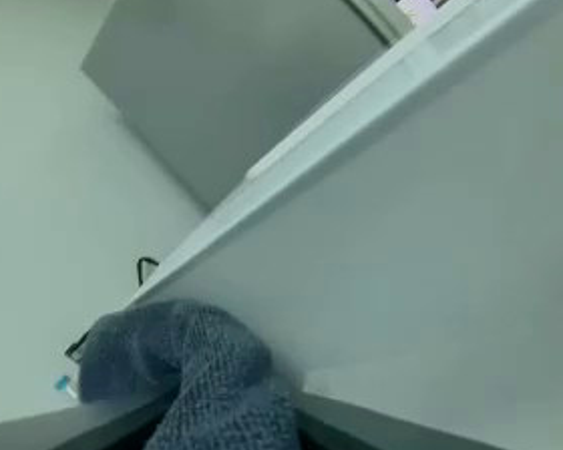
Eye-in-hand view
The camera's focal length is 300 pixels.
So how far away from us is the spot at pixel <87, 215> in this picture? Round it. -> approx. 24 inches
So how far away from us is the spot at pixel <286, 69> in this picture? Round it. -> approx. 21 inches
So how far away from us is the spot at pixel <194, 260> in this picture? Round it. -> approx. 4 inches
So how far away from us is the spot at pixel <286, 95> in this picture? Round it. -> approx. 22 inches
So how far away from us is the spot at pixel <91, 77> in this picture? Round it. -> approx. 24 inches
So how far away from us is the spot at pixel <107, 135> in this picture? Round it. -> approx. 28 inches
